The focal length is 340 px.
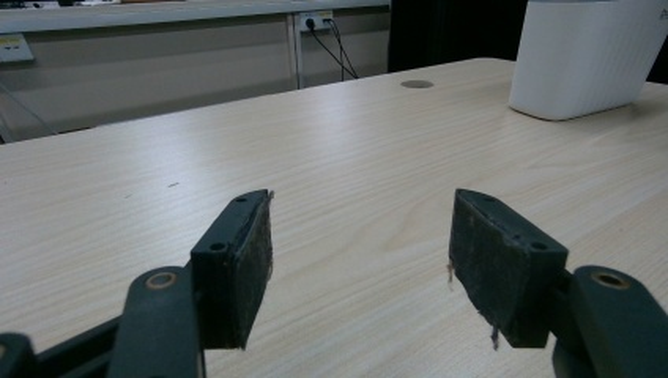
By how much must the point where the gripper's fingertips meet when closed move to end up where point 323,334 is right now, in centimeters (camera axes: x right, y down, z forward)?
(-1.4, 5.6, 3.5)

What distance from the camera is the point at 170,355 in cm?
5.0

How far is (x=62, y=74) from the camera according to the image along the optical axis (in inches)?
46.79

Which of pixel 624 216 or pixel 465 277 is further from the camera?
pixel 624 216

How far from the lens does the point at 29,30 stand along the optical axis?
1093 mm

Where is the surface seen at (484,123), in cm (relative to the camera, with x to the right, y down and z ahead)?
(15.8, -6.9, 35.8)

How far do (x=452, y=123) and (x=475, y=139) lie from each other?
0.144ft

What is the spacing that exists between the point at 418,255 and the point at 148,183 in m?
0.213

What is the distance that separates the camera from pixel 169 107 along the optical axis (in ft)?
4.647

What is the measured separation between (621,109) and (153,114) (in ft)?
4.865

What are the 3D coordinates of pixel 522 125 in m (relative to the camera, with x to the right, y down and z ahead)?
(0.194, -0.066, 0.351)

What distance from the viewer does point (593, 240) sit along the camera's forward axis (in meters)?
0.196

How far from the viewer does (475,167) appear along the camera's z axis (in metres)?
0.276

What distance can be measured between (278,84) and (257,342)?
1602mm

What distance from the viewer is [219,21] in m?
1.372

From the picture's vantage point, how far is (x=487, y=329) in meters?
0.147

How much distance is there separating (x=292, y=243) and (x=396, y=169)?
11.7 centimetres

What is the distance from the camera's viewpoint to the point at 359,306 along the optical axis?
0.161 m

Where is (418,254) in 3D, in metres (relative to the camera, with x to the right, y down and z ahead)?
(0.047, 0.036, 0.190)

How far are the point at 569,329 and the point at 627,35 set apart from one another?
39.1 cm

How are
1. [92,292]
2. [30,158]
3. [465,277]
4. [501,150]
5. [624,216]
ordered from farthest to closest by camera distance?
[30,158]
[501,150]
[624,216]
[92,292]
[465,277]

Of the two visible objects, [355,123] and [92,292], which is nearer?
[92,292]

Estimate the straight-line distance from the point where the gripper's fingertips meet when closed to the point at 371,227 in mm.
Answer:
102

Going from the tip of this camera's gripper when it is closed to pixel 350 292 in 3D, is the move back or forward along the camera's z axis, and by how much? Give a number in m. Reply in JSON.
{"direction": "forward", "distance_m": 0.055}

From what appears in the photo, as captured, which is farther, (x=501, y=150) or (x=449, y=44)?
(x=449, y=44)

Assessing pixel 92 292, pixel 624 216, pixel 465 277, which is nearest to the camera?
pixel 465 277

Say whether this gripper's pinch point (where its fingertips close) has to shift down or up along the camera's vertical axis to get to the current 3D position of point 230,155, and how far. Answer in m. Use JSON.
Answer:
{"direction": "up", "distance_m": 0.039}
